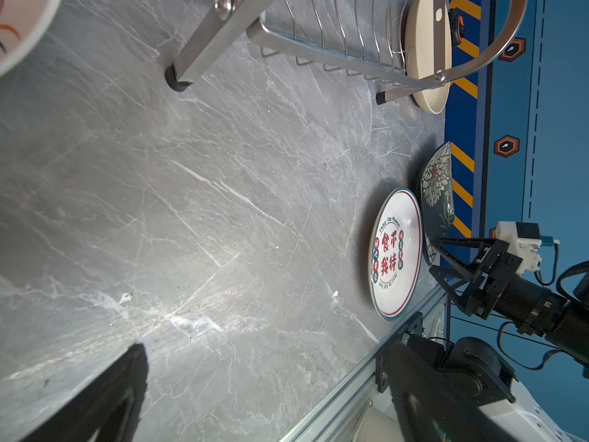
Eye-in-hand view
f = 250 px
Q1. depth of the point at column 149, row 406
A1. 16.8 centimeters

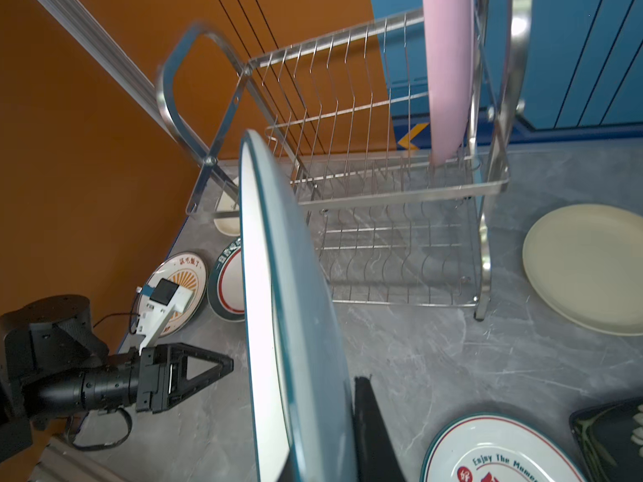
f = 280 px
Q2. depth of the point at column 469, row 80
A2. 16.8 centimeters

